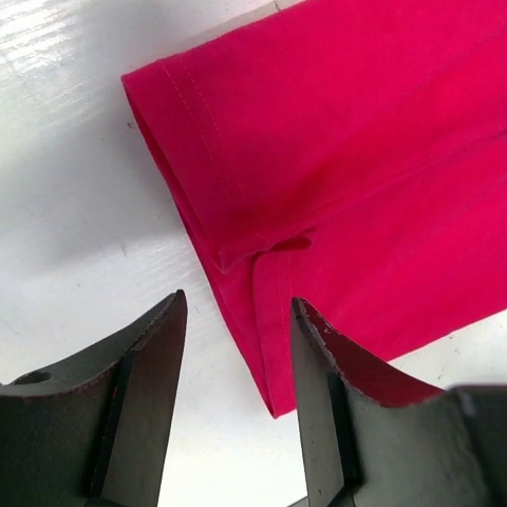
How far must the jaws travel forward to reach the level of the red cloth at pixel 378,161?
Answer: 7.4 cm more.
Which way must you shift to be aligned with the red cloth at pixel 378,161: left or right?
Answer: Right, judging by the image.
